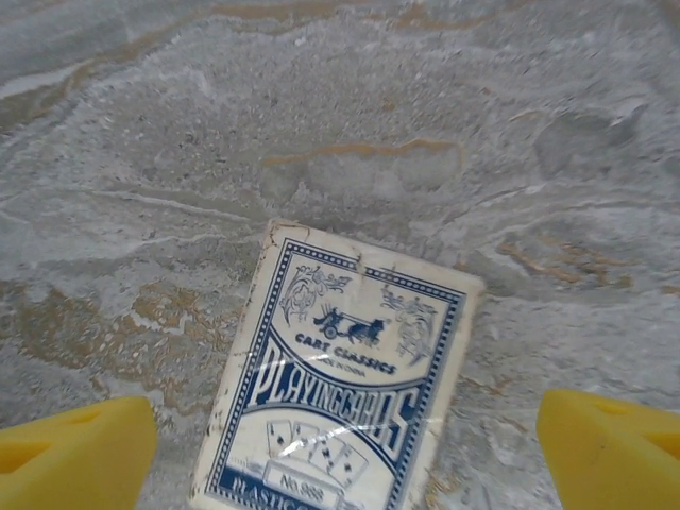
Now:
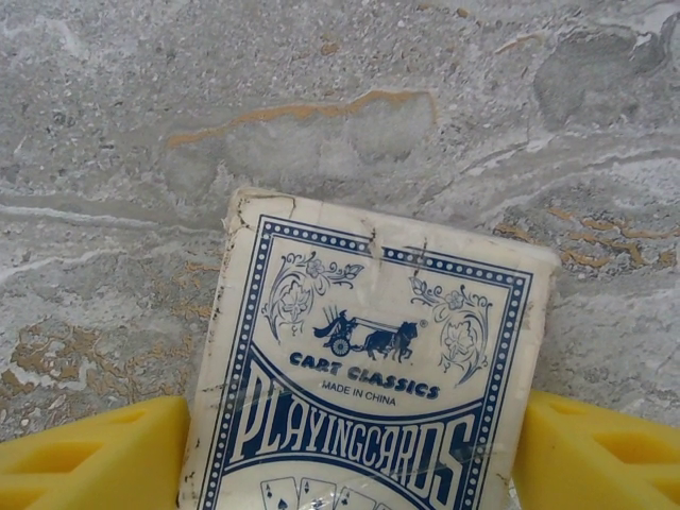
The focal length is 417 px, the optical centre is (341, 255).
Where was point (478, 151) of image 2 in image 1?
[490, 189]
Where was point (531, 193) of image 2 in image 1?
[526, 224]
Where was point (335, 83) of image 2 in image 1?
[390, 131]
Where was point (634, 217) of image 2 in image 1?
[602, 248]
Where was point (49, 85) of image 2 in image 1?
[185, 114]
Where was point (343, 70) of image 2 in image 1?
[397, 123]
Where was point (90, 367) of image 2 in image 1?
[188, 318]
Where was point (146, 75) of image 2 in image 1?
[254, 114]
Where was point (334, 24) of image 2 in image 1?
[393, 90]
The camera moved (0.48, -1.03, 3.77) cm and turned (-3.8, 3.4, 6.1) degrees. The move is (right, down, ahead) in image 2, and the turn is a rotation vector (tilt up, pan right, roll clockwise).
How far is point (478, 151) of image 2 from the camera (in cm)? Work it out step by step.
Same point in image 1: (490, 189)
Lens distortion: small
Corrected for the turn = (490, 189) rotated by (3.8, -3.4, -6.1) degrees = (455, 148)
Shift in x = 455 - 478 = -23 px
Pixels from centre = 455 - 341 = 114 px
Depth = (focal length * move right - pixels from centre * move ahead) / shift = (417 * 0.48 - 114 * 3.77) / (-23) = (200.16 - 429.78) / (-23) = -229.62 / (-23) = 10.0 cm
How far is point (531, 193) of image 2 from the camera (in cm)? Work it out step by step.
Same point in image 1: (526, 224)
Lens distortion: small
Corrected for the turn = (526, 224) rotated by (3.8, -3.4, -6.1) degrees = (493, 179)
Shift in x = 493 - 531 = -38 px
Pixels from centre = 493 - 341 = 152 px
Depth = (focal length * move right - pixels from centre * move ahead) / shift = (417 * 0.48 - 152 * 3.77) / (-38) = (200.16 - 573.04) / (-38) = -372.88 / (-38) = 9.8 cm
